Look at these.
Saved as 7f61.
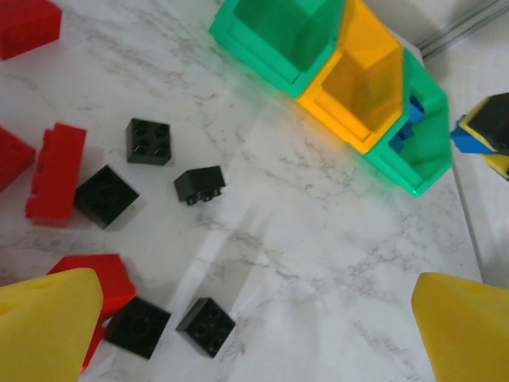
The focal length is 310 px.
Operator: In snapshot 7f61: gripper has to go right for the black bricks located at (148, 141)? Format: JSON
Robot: {"estimate": false}
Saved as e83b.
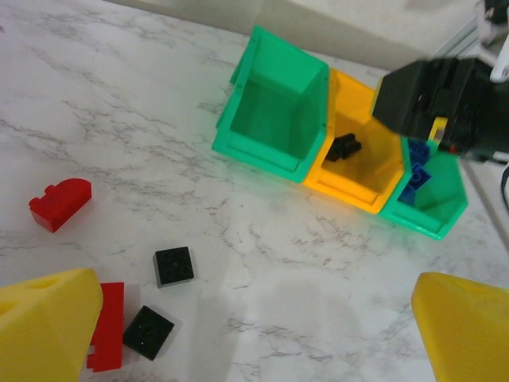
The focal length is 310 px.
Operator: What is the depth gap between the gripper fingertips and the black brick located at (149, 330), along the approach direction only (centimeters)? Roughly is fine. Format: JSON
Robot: {"estimate_cm": 10}
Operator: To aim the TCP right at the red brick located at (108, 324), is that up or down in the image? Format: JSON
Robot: {"estimate": "down"}
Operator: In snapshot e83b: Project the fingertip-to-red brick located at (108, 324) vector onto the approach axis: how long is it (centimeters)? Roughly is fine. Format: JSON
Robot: {"estimate_cm": 9}
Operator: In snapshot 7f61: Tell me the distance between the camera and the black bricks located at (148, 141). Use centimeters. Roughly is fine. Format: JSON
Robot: {"estimate_cm": 25}
